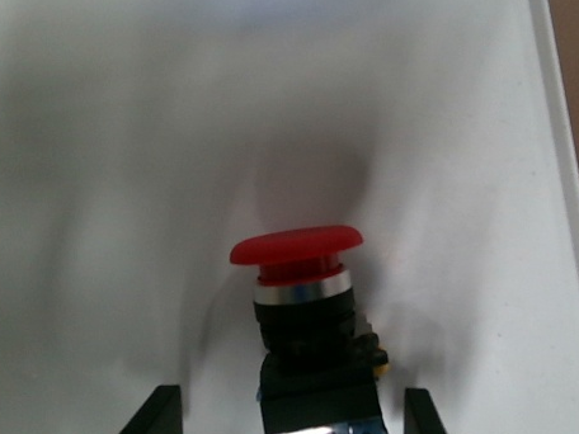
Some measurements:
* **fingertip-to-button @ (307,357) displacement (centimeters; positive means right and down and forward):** 0.5, -2.7, -2.4
